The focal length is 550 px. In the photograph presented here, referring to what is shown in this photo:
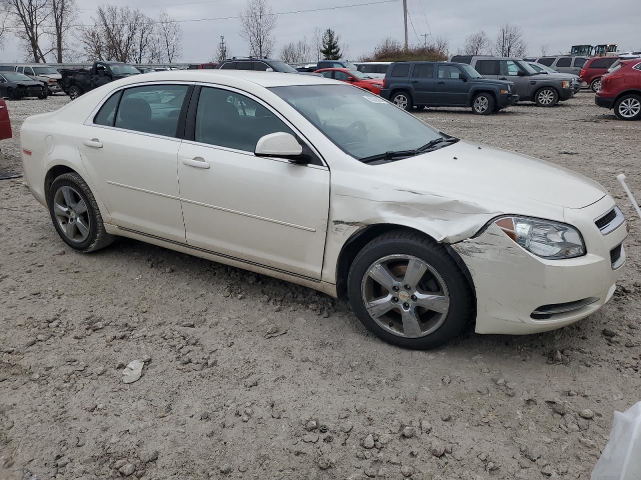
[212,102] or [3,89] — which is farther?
[3,89]

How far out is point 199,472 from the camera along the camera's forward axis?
241cm

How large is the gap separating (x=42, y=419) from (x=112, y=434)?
1.32 ft

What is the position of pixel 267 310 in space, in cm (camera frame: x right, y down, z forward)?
(-37, 49, 388)

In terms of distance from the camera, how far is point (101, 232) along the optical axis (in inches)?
183

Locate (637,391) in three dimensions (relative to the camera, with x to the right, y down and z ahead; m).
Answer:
(1.66, 0.79, 2.89)

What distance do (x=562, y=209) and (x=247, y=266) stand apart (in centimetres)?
203

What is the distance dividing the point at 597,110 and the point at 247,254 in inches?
709

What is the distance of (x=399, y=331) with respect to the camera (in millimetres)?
3293

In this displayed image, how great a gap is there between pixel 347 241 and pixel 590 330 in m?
1.66

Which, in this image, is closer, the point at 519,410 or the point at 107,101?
the point at 519,410

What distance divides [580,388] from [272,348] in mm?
1738

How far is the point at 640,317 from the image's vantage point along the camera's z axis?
370 centimetres

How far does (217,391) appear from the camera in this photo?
9.75 feet

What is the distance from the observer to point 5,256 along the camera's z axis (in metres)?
4.91

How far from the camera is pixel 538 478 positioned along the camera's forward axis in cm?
235

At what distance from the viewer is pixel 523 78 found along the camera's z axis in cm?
2012

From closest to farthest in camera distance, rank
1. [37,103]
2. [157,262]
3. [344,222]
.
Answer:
[344,222]
[157,262]
[37,103]

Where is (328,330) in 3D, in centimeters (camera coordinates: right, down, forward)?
(5, 59, 361)

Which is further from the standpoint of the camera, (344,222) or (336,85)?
(336,85)

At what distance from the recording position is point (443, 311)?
3.09 meters

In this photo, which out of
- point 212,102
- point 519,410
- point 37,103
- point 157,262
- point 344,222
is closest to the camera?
point 519,410

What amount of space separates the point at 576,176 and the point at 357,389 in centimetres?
202
